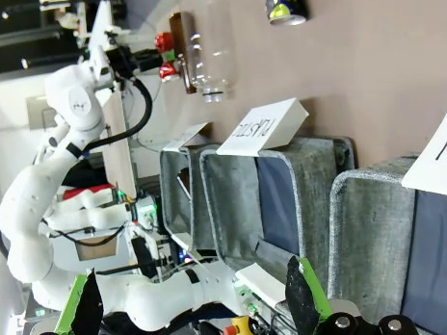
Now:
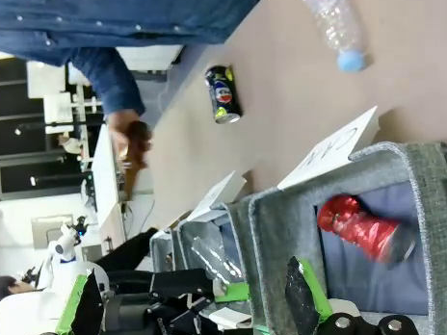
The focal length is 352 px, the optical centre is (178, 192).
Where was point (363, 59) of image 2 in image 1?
out of view
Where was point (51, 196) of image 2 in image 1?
[46, 74]
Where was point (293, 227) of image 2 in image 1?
[381, 210]
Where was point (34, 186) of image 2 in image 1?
[27, 68]
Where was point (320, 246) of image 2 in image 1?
[410, 242]
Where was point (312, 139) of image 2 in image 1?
[432, 91]
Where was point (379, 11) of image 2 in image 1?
out of view
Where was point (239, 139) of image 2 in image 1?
[300, 51]
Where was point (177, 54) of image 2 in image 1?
out of view
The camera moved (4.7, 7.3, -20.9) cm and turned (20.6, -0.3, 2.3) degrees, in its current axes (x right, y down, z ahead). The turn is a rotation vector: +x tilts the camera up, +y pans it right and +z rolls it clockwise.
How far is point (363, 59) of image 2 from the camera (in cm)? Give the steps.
Match in image 1: out of view, so can't triangulate
Estimated depth ≈ 37.6 cm
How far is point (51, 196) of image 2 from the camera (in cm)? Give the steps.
Match in image 1: (46, 74)
Lens distortion: too large to triangulate
Estimated depth ≈ 583.2 cm
